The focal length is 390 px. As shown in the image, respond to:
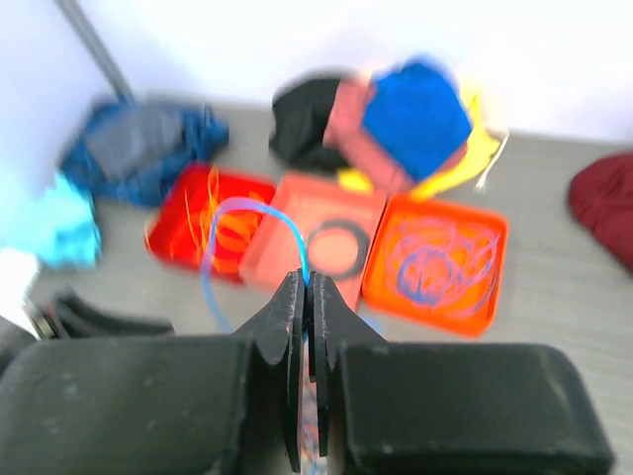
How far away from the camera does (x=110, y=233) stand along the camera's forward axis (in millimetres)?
732

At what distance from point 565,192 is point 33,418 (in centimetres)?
77.8

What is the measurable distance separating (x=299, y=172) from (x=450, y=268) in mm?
334

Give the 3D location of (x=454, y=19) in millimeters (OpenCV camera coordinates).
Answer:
(213, -341, 600)

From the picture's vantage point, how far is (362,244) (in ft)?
2.119

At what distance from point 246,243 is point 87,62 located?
1.890ft

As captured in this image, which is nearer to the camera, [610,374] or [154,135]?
[610,374]

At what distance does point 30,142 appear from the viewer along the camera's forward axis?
761 millimetres

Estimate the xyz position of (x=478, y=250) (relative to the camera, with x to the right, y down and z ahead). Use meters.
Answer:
(0.256, 0.022, 0.617)

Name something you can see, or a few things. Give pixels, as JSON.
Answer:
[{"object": "thin blue cable", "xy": [212, 247]}]

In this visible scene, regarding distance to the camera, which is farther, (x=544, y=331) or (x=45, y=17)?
(x=45, y=17)

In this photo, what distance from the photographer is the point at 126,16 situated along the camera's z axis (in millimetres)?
773

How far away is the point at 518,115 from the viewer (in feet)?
2.325

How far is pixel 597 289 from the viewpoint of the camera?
1.867 ft

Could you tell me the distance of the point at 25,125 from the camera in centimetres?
74.4

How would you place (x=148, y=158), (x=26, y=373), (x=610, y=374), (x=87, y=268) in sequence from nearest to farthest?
(x=26, y=373), (x=610, y=374), (x=87, y=268), (x=148, y=158)

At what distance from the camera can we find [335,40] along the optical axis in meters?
0.689

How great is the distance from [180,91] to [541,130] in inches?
30.91
